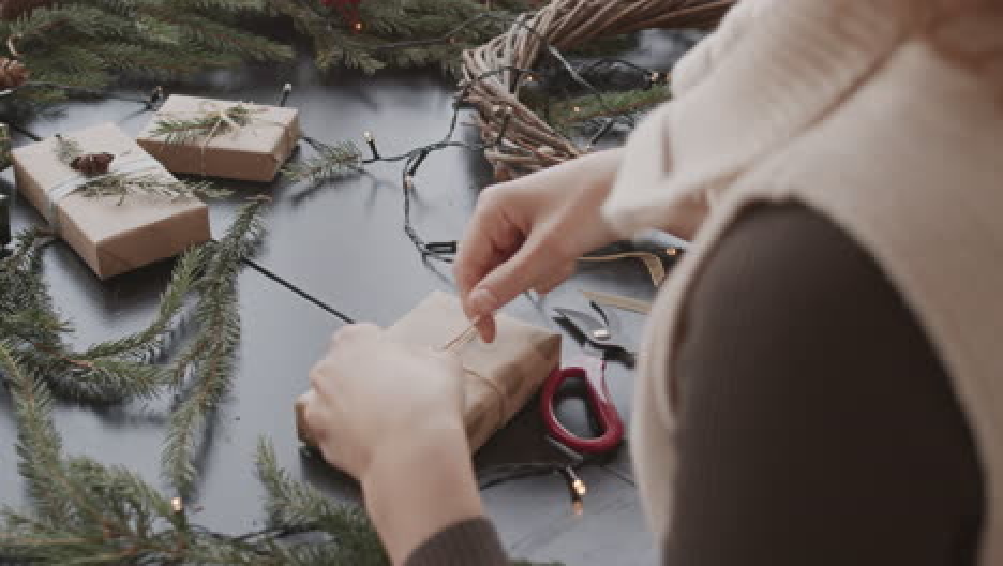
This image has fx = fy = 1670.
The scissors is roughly 5.8 cm across.
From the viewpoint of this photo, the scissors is 113.3 cm away.
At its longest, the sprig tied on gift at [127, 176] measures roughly 13.3 cm.
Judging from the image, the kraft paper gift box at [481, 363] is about 17.1 cm long.
